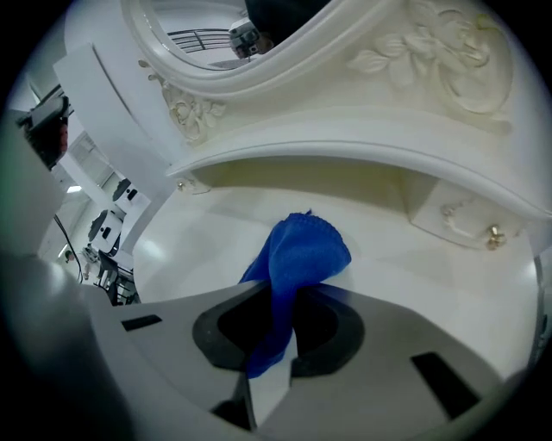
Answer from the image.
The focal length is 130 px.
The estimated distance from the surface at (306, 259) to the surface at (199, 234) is two hundred eighteen millimetres.
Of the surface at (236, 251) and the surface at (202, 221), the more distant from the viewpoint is the surface at (202, 221).
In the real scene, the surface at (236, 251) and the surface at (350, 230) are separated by one hundred forty-eight millimetres, point to point.
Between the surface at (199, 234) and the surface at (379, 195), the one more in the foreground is the surface at (379, 195).
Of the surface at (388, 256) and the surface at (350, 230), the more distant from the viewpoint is the surface at (350, 230).
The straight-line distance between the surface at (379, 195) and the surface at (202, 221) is three hundred eight millimetres.
